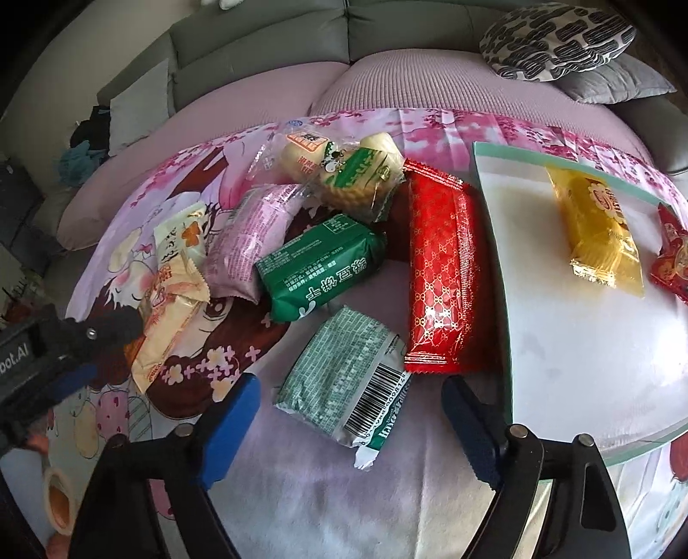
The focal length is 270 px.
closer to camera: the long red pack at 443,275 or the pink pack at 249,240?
The long red pack

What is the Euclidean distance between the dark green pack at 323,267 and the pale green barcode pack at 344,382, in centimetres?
Approximately 6.1 centimetres

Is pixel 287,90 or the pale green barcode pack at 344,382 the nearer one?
The pale green barcode pack at 344,382

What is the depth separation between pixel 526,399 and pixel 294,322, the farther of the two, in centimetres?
Approximately 4.9 centimetres

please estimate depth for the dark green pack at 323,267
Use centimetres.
Approximately 14.0 centimetres

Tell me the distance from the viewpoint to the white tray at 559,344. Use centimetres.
Approximately 11.8 centimetres

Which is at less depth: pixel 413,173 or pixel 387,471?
Pixel 387,471

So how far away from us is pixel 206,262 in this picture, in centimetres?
Approximately 16.8 centimetres

